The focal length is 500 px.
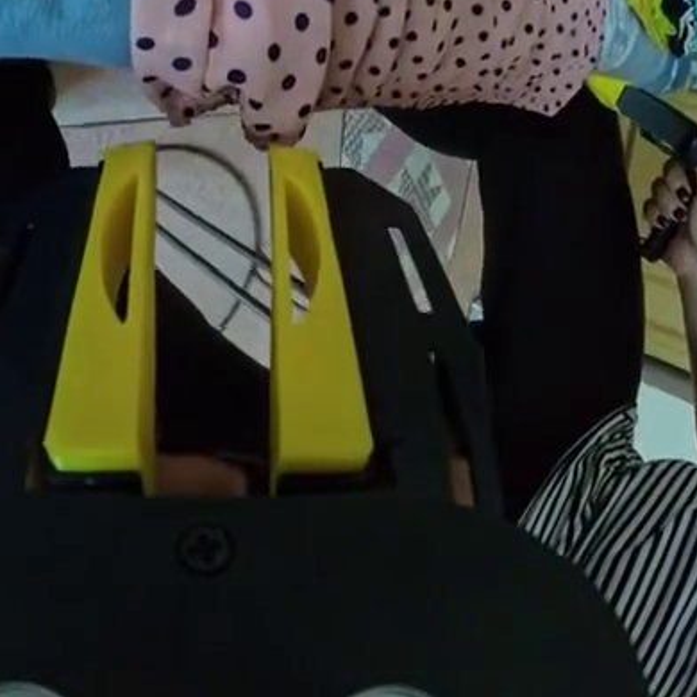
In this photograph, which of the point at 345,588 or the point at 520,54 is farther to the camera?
the point at 520,54

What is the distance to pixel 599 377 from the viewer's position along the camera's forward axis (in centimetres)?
54.6

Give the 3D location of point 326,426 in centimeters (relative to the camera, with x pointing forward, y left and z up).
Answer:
(7.5, 0.3, -1.1)

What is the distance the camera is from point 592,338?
0.55 meters

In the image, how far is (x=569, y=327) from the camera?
0.55m

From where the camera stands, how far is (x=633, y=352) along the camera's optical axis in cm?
57.2

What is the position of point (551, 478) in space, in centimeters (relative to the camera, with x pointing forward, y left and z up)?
(48.0, -19.5, -13.1)

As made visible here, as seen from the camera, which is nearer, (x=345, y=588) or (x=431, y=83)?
(x=345, y=588)

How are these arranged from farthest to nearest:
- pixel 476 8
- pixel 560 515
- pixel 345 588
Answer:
pixel 560 515
pixel 476 8
pixel 345 588

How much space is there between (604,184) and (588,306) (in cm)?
15.0

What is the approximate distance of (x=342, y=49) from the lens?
0.22m

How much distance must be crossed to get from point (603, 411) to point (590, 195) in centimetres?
24.2

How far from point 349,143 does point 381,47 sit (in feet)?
3.50

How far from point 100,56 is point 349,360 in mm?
169

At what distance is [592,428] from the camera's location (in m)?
0.52

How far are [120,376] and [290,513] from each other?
0.03m

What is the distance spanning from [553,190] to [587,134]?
8.8 centimetres

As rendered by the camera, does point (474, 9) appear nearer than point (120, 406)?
No

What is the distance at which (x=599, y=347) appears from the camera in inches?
21.78

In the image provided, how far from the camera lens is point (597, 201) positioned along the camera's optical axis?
565 mm

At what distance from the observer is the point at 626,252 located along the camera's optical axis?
582mm

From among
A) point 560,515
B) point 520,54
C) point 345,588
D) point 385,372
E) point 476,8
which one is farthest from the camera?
point 560,515

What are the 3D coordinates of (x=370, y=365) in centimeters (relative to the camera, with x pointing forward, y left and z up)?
(8.2, -0.4, -0.3)
